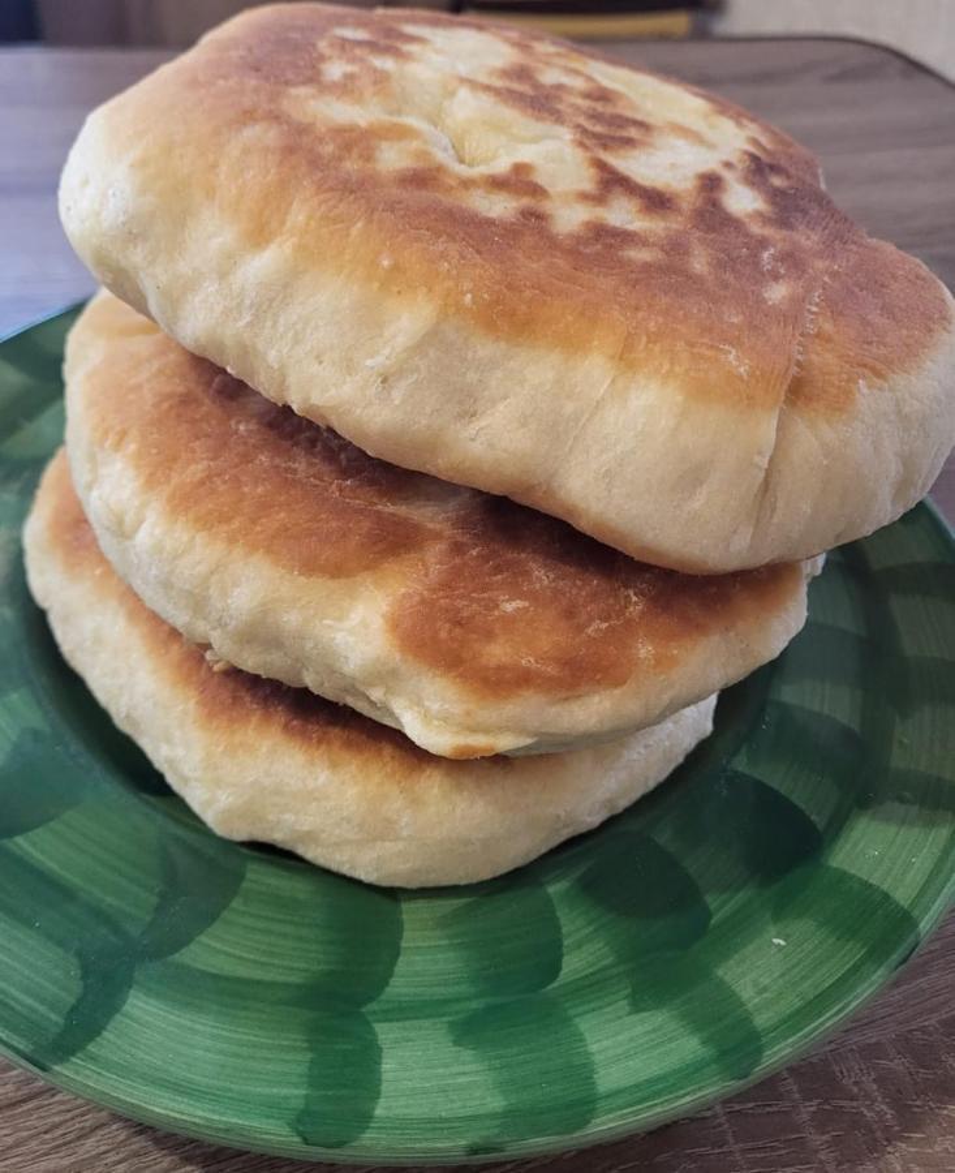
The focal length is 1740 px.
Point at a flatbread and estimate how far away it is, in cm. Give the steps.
Location: (384, 566)
Opposite edges: (72, 441), (713, 691)
Size in pixels = √((713 - 72)² + (691 - 441)²) = 688 px
Real size ≈ 14.0 cm
Depth = focal length × real size / size in pixels = 1740 × 14.0 / 688 = 35.4 cm
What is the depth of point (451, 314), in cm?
32.5
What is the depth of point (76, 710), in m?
0.389
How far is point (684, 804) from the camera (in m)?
0.377
